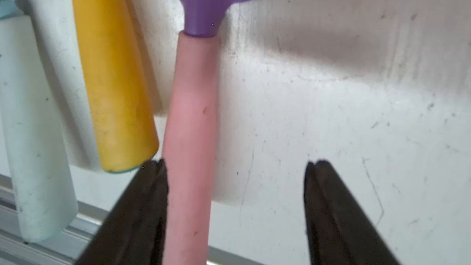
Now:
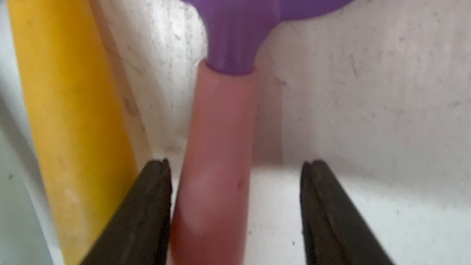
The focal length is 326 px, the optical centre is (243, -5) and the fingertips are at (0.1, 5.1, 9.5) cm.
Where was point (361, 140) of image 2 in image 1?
[284, 98]
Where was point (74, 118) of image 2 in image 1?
[108, 52]
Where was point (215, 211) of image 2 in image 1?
[190, 127]
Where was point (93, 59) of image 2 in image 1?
[120, 15]
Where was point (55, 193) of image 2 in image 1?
[95, 101]
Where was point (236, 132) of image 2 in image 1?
[205, 77]
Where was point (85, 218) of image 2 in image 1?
[114, 118]
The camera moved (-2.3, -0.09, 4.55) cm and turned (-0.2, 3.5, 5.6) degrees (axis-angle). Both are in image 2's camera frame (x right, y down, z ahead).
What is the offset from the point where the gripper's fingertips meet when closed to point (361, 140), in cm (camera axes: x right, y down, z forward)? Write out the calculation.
In image 1: (284, 98)
Lens distortion: small
Corrected for the turn = (284, 98) rotated by (0.2, -3.5, -5.6) degrees = (274, 93)
Parallax in x = 274 - 361 = -87 px
Pixels from centre = 274 - 243 = 31 px
Depth = (focal length * move right - pixels from centre * move ahead) / parallax = (326 * (-2.3) - 31 * 4.55) / (-87) = (-749.8 - 141.05) / (-87) = -890.85 / (-87) = 10.2 cm
Right of the camera ≈ 3.7 cm
Down from the camera ≈ 4.2 cm
Offset = (right, down, depth) - fingertips = (3.7, 4.2, 10.2) - (0.1, 5.1, 9.5) = (3.6, -0.9, 0.7) cm
Between the fingers? maybe
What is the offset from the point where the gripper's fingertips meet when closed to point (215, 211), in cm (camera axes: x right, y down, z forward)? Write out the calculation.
In image 1: (190, 127)
Lens distortion: small
Corrected for the turn = (190, 127) rotated by (0.2, -3.5, -5.6) degrees = (183, 133)
Parallax in y = 133 - 211 = -78 px
Pixels from centre = 133 - (-5) = 138 px
Depth = (focal length * move down - pixels from centre * move ahead) / parallax = (326 * (-0.09) - 138 * 4.55) / (-78) = (-29.34 - 627.9) / (-78) = -657.24 / (-78) = 8.4 cm
Right of the camera ≈ -0.7 cm
Down from the camera ≈ 5.2 cm
Offset = (right, down, depth) - fingertips = (-0.7, 5.2, 8.4) - (0.1, 5.1, 9.5) = (-0.8, 0.1, -1.1) cm
Between the fingers? yes
